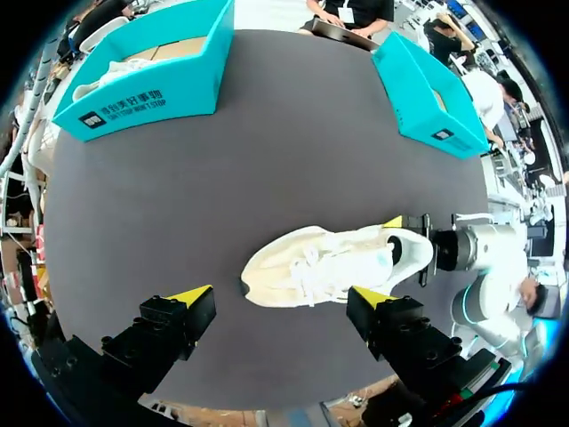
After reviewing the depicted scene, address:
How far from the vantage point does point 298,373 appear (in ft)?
0.926

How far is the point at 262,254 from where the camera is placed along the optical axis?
0.807 ft

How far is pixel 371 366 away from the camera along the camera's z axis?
308mm

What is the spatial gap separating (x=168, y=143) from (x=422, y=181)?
21.68 inches

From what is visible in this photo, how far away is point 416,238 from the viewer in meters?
0.234

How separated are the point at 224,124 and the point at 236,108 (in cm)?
4.2

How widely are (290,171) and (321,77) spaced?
0.817 feet

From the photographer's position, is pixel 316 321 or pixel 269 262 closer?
pixel 269 262

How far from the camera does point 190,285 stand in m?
0.266

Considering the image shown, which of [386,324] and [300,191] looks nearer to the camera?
[386,324]

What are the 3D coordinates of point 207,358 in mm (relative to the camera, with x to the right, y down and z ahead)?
(-141, 264, 258)

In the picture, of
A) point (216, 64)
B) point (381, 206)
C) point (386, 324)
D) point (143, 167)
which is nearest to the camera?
point (386, 324)

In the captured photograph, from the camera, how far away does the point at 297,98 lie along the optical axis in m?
0.315

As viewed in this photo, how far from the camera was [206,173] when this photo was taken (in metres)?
0.281

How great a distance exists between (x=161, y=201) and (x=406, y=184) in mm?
484

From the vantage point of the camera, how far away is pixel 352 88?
0.341m

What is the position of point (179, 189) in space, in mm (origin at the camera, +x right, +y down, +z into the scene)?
(-169, -45, 271)

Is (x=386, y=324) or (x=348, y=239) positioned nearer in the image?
(x=386, y=324)

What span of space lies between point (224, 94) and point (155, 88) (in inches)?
5.64

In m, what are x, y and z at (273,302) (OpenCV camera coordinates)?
(-0.012, 0.108, 0.222)

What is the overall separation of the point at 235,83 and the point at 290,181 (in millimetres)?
235

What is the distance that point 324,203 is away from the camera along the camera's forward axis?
1.016 feet

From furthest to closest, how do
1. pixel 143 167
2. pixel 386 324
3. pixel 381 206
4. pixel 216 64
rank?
pixel 381 206
pixel 143 167
pixel 216 64
pixel 386 324
